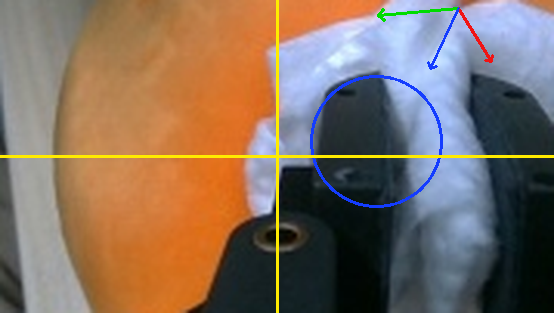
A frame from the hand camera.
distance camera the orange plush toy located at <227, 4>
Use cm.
11.9
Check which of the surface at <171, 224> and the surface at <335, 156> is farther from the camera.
surface at <171, 224>
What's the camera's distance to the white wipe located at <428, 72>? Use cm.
8.6
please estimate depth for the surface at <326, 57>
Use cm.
8.9
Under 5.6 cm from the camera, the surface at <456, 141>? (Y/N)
N
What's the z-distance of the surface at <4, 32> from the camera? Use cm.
27.8
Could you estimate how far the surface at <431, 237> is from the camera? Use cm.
7.7
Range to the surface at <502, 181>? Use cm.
7.4
